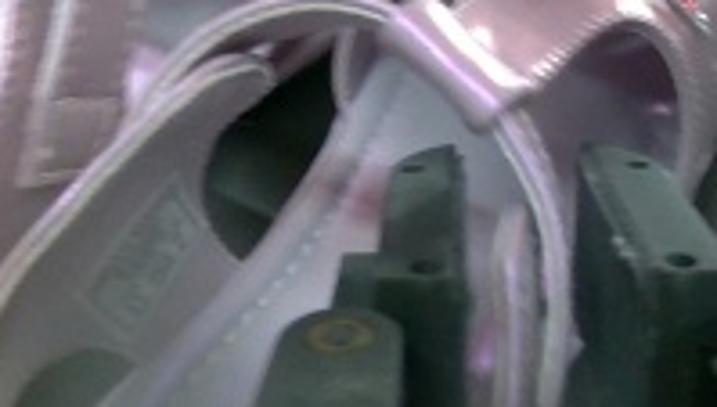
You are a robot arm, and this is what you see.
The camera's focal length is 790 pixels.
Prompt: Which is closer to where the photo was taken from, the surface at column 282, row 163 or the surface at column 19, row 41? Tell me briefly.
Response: I'd say the surface at column 19, row 41.

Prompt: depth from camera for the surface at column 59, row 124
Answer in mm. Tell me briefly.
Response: Approximately 97 mm.

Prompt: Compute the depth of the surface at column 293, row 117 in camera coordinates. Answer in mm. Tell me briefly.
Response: 163 mm or so.

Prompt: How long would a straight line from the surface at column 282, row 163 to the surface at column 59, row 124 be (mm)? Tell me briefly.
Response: roughly 61 mm

